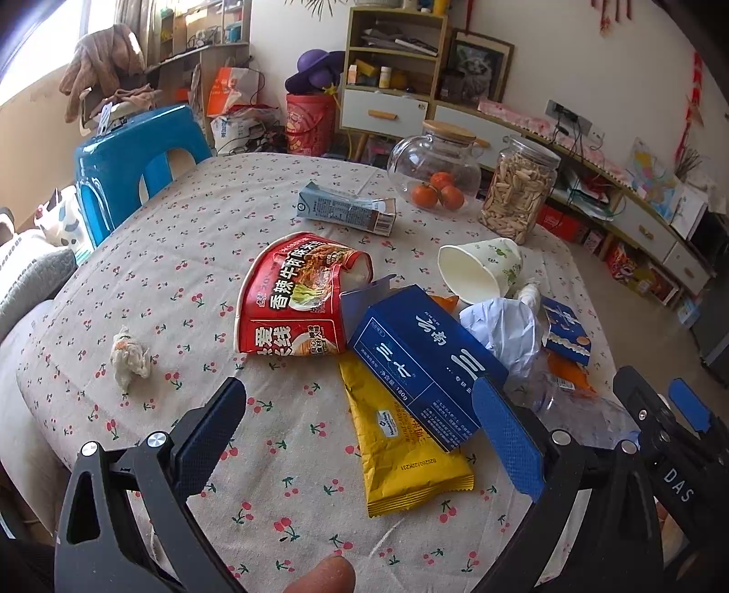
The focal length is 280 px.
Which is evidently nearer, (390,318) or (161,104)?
(390,318)

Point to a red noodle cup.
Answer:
(291, 296)

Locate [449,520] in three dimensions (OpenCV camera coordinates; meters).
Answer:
(0.062, 0.150, 0.143)

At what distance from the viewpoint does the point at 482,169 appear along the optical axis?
3.413 ft

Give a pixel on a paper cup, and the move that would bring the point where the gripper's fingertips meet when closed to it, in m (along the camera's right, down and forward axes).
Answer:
[478, 273], offset (0.120, -0.063, 0.133)

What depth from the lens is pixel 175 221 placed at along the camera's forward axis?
1.091ft

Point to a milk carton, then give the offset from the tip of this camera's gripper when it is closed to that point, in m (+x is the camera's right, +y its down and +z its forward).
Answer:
[341, 212], offset (-0.020, -0.141, 0.191)

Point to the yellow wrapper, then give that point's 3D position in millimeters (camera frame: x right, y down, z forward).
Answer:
(401, 460), at (28, 106, 166)

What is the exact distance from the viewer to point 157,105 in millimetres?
1254

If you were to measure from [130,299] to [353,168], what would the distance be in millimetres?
410

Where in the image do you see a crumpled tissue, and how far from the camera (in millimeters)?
(128, 358), 170 millimeters

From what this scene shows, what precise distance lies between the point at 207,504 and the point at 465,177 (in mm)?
476

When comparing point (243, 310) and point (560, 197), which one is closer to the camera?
point (243, 310)

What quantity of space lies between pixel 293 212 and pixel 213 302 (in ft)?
0.565

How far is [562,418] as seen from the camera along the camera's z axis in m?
0.159

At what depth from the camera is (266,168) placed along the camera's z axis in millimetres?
452

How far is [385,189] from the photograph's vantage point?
431 millimetres

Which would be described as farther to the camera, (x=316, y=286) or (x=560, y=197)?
(x=560, y=197)

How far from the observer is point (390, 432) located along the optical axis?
0.585ft

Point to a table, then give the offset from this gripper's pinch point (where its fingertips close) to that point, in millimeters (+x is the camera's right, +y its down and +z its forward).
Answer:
[191, 237], offset (-216, -118, 180)

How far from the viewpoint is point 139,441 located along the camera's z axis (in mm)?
146

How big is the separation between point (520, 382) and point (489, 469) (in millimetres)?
73

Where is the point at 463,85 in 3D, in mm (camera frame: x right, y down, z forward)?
(453, -937, 891)
